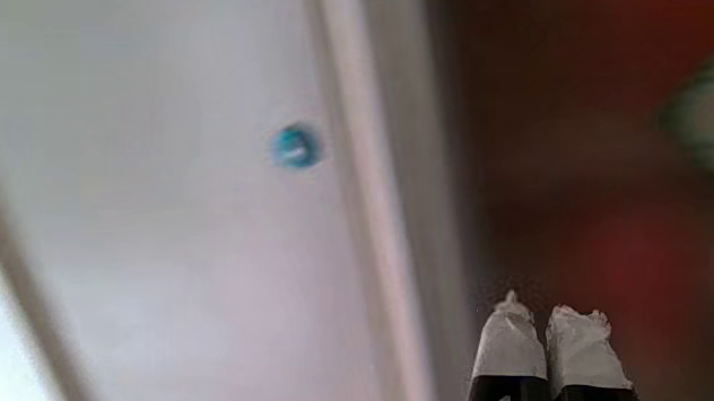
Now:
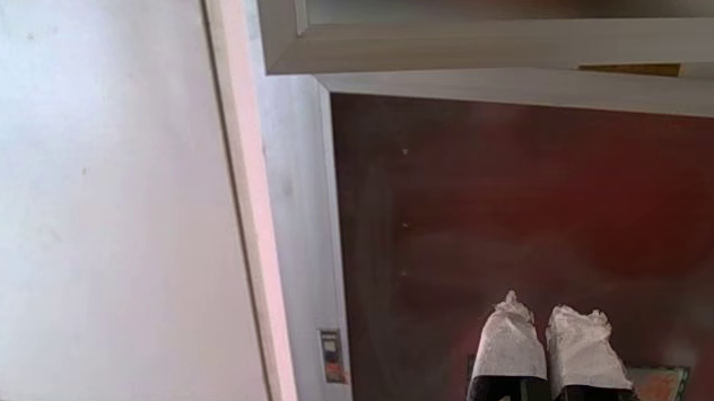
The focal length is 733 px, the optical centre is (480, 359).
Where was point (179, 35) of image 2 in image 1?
[366, 389]
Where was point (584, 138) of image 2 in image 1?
out of view
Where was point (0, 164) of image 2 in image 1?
out of view
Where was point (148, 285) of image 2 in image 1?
out of view
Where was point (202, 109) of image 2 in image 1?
out of view
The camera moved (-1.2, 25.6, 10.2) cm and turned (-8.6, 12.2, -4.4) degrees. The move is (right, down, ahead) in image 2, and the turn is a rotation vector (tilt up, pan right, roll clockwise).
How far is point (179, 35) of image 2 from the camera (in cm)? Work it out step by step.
Match in image 1: (366, 389)
Lens distortion: small
Corrected for the turn = (366, 389) rotated by (8.6, -12.2, 4.4) degrees = (199, 261)
Disparity in y = 261 − 35 = 226 px
Pixels from centre = 261 − 359 = -98 px
Depth = (focal length × move down − pixels from centre × move ahead) ÷ disparity = (733 × 25.6 − (-98) × 10.2) ÷ 226 = (18764.8 − (-999.6)) ÷ 226 = 19764.4 ÷ 226 = 87.5 cm
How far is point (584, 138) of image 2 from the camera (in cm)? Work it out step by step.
Match in image 1: out of view, so can't triangulate
Estimated depth ≈ 70.2 cm
